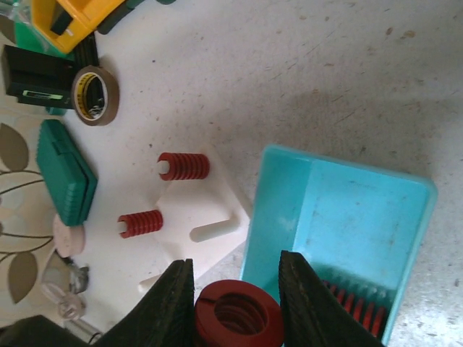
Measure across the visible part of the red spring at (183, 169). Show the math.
Real size ≈ 2.8 cm
Edges: (183, 153), (183, 179)
Size in pixels = 179 − 153 = 26 px
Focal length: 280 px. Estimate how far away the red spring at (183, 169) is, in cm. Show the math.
Depth = focal length × real size ÷ size in pixels = 280 × 2.8 ÷ 26 = 30.2 cm
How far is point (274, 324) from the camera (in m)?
0.08
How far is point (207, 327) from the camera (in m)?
0.08
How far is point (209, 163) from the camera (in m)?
0.32
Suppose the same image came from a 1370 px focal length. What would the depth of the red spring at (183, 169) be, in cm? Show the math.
Depth = focal length × real size ÷ size in pixels = 1370 × 2.8 ÷ 26 = 147.5 cm
